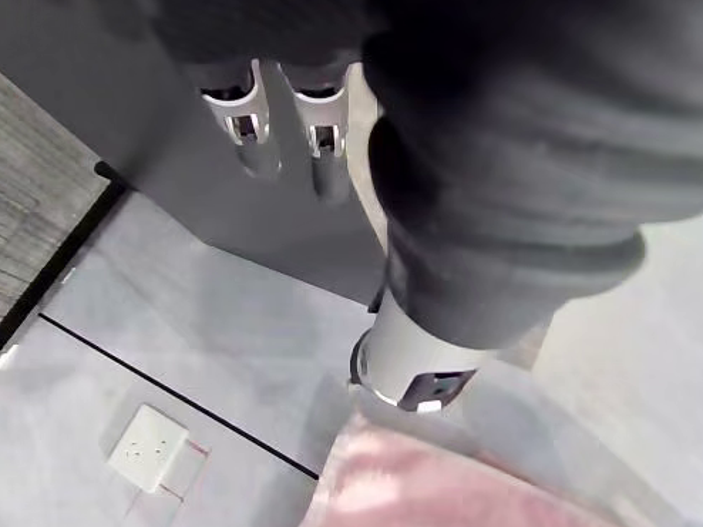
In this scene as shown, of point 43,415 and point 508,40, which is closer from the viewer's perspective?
point 508,40

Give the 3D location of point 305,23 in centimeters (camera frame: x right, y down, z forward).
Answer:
(-0.8, -4.3, 7.6)

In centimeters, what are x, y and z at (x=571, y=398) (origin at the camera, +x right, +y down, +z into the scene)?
(24.5, 14.9, 46.7)

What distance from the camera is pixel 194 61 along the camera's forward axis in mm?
106

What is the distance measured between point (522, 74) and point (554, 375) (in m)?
0.50

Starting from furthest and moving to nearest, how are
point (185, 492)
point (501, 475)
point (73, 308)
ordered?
1. point (73, 308)
2. point (185, 492)
3. point (501, 475)

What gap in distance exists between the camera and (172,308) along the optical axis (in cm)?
70.1

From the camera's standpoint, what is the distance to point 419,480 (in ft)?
1.41

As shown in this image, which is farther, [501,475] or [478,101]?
[501,475]

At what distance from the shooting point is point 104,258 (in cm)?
77.8

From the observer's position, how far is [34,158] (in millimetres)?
718

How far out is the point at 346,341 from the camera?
0.59 meters

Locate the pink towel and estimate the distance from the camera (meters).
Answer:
[485,520], 0.403 meters

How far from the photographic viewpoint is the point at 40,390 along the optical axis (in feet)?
2.30

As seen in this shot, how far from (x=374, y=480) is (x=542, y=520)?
0.524 feet

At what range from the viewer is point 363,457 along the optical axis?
1.483 feet

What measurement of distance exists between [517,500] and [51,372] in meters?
0.69
